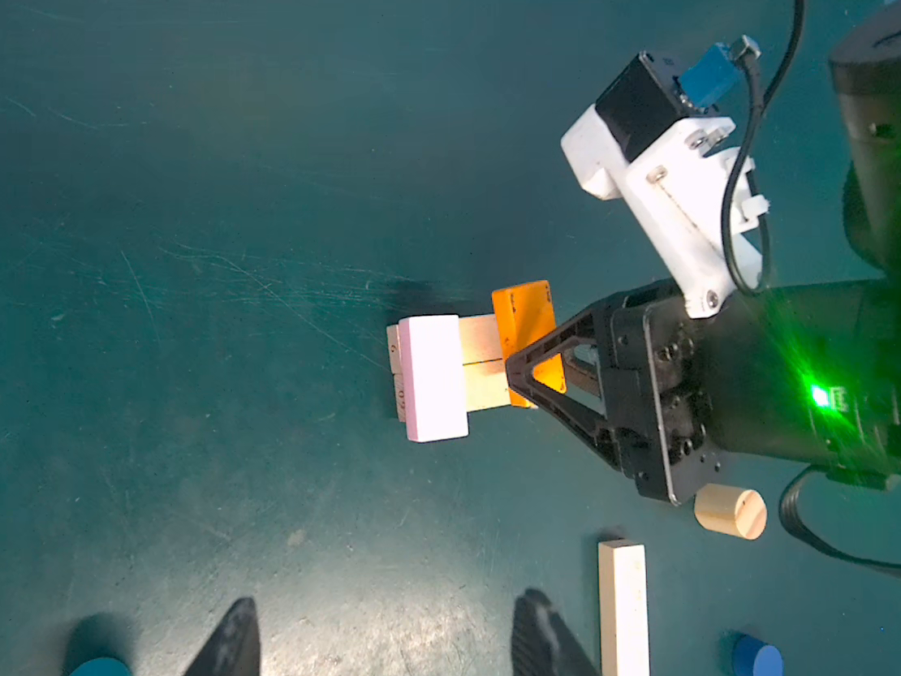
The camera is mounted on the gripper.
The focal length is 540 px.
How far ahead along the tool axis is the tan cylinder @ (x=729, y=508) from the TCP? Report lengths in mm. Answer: 197mm more.
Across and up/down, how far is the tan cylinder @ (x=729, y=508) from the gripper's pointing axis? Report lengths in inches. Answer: You'd move 8.9in right and 7.4in down.
